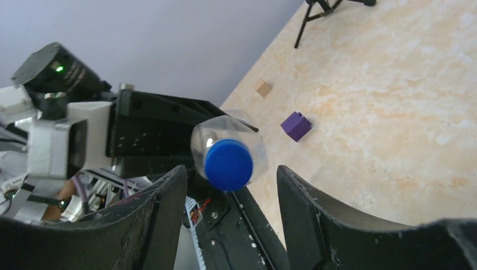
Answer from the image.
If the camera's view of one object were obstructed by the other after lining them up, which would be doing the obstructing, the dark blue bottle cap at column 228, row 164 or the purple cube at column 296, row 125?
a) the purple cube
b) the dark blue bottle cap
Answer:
b
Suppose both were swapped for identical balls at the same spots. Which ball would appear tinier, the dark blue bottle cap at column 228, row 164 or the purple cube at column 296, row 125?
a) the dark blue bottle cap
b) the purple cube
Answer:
b
